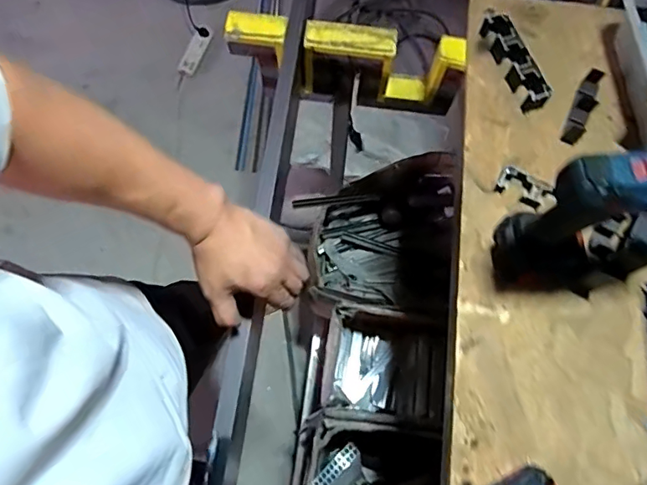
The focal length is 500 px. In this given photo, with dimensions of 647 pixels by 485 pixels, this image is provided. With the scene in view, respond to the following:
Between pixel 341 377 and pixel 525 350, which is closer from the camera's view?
pixel 525 350

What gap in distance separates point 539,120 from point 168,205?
0.477 m

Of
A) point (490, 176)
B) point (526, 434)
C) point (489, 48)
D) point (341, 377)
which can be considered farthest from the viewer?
point (341, 377)

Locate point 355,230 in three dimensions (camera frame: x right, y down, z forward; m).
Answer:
(0.076, -0.029, 1.189)

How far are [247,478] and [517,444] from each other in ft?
3.221

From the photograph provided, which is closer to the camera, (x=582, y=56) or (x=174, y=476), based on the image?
(x=174, y=476)

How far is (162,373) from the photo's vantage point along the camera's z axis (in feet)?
1.651

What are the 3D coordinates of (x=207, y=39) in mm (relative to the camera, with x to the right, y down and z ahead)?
(-398, -702, 1752)

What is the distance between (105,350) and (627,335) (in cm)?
53.0

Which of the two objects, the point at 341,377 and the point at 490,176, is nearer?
the point at 490,176

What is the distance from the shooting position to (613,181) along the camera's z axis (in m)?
0.386

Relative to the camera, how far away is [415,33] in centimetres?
175.8

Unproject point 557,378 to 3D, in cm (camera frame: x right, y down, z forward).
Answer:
(25.4, 14.8, 53.9)

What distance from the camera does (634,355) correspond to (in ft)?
1.800

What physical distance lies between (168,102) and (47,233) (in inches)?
23.83

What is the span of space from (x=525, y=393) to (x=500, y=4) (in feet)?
1.720

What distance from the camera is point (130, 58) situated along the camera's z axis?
5.737 ft

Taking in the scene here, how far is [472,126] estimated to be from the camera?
63.1 centimetres

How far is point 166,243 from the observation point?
152.5cm

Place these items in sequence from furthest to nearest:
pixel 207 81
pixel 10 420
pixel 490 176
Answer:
pixel 207 81 → pixel 490 176 → pixel 10 420

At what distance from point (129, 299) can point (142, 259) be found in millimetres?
983

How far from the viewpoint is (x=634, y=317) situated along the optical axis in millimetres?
561

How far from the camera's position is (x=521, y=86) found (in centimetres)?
65.1
